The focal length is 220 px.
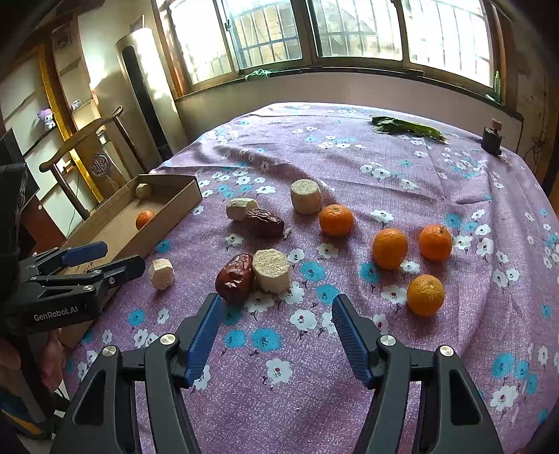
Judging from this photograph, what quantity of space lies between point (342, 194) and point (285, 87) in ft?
4.32

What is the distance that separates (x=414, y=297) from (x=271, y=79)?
153.3 centimetres

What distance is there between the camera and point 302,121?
1.646ft

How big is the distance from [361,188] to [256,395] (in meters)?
0.26

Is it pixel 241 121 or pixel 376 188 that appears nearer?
pixel 376 188

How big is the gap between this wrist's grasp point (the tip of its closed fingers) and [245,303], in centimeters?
6.1

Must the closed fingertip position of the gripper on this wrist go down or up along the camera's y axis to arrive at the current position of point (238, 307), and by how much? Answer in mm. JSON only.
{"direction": "down", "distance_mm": 21}

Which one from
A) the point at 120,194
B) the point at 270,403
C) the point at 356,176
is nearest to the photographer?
the point at 270,403

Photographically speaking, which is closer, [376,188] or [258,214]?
[258,214]

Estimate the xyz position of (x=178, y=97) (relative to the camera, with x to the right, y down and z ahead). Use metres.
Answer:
(-0.970, -1.417, 1.605)

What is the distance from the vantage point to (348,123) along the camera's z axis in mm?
448

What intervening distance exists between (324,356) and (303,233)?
12.8cm

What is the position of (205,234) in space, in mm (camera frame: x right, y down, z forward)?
(-87, -8, 255)

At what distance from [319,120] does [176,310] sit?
1.737 ft

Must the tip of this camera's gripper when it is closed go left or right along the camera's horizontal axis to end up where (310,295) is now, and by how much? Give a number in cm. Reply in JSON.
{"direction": "right", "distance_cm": 2.7}

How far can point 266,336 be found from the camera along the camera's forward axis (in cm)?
15.8

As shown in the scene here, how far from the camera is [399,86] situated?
2.615ft

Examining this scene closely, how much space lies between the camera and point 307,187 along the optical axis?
23.3 cm

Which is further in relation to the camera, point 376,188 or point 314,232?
point 376,188

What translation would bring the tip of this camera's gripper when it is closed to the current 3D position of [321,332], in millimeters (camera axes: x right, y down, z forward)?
(34, 34, 23)

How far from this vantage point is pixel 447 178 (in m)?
0.24

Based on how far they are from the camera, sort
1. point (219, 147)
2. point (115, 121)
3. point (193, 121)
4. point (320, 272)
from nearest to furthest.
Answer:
point (320, 272) < point (219, 147) < point (115, 121) < point (193, 121)

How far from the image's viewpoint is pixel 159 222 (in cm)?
25.1

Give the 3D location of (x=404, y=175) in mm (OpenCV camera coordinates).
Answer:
(189, -97, 267)

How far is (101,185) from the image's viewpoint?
656mm

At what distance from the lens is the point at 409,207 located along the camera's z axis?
0.22m

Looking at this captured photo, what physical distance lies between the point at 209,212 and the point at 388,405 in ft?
0.96
